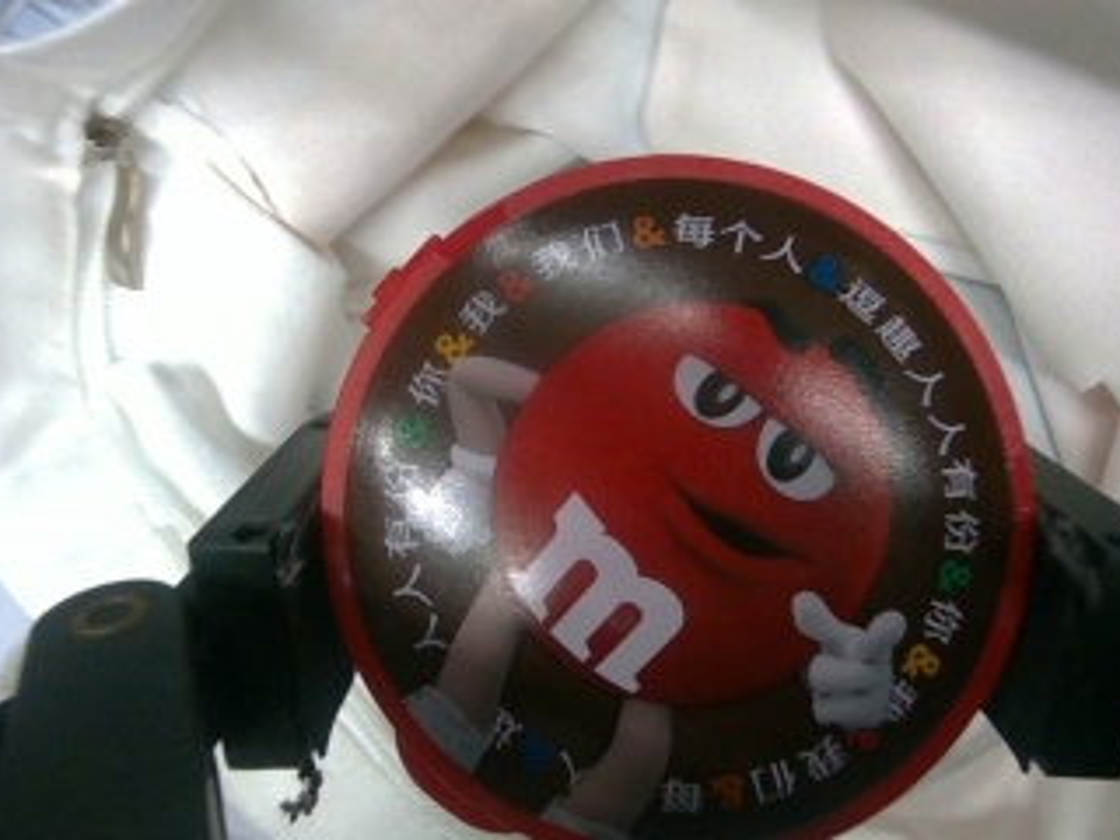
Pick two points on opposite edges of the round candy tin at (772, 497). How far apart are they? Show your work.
Physical span ~ 7.2 cm
Opposite edges: (323, 497), (1030, 497)
Span in pixels = 1030 - 323 = 707 px
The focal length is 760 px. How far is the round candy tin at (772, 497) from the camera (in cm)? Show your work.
Depth = focal length * physical span / span in pixels = 760 * 7.2 / 707 = 7.7 cm
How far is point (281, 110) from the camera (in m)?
0.156
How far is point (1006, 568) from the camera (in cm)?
7.7
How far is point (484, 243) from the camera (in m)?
0.077
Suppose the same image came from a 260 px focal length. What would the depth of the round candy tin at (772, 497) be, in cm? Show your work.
Depth = focal length * physical span / span in pixels = 260 * 7.2 / 707 = 2.6 cm
